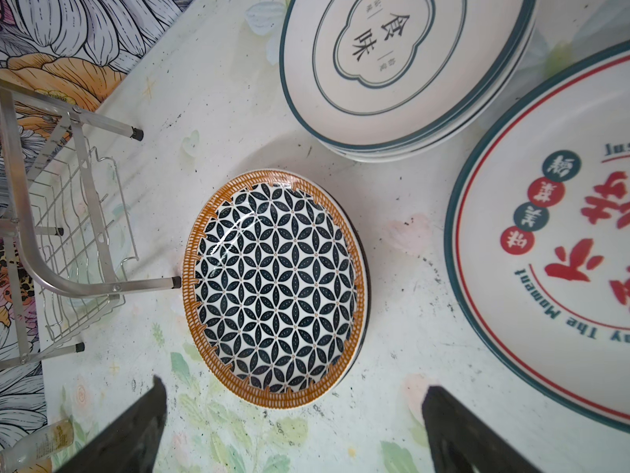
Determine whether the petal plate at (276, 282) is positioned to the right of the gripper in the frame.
Nope
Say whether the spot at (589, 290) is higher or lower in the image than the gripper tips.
Higher
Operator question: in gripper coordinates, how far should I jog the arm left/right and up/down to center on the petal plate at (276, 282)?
Left by 0.7 in, down by 2.5 in
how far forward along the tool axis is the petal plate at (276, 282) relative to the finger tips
6.7 in
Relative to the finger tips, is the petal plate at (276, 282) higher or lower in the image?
Higher
